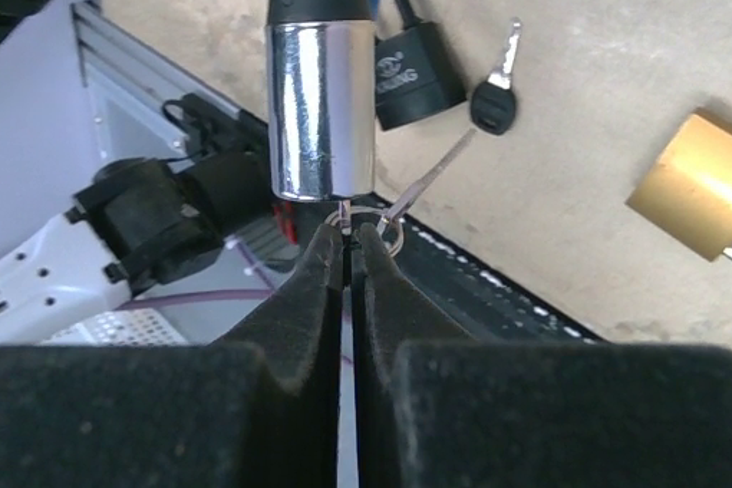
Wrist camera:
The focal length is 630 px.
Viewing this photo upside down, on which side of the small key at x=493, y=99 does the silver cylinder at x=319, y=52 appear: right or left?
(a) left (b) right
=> (b) right
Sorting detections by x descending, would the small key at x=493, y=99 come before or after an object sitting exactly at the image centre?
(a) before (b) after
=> (a) before
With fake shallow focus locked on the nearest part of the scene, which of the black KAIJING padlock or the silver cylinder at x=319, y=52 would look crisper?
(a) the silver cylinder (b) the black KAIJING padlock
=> (a) the silver cylinder
